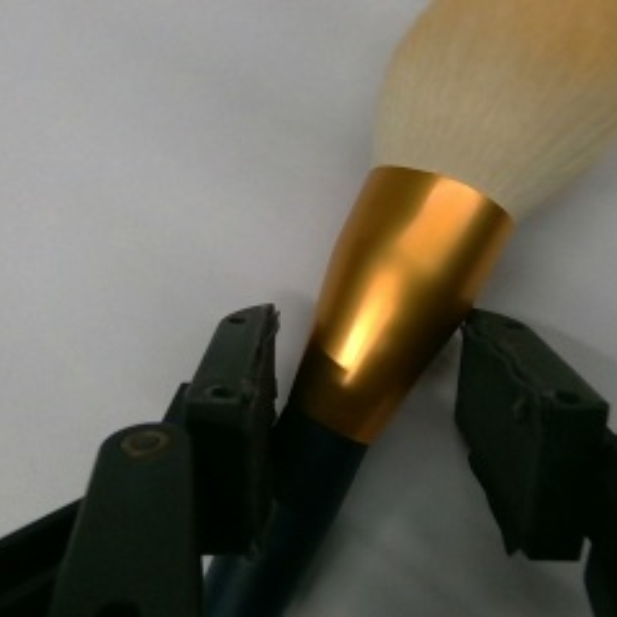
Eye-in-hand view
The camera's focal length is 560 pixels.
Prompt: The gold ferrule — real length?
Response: It comes to about 1.6 inches.

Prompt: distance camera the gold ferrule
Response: The gold ferrule sits about 3.2 inches away.

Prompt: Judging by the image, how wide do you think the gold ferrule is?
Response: roughly 0.8 inches

